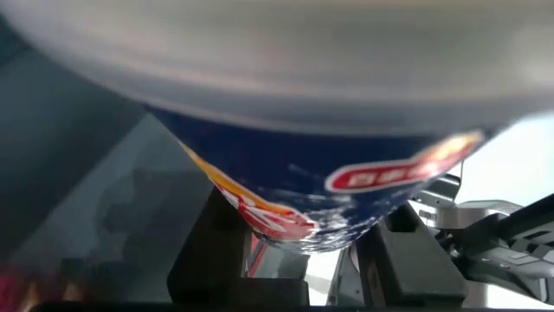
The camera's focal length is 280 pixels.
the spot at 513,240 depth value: 28.5 cm
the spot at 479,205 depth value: 42.5 cm
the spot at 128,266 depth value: 21.2 cm
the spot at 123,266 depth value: 21.1 cm
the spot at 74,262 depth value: 20.1 cm
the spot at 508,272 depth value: 33.4 cm
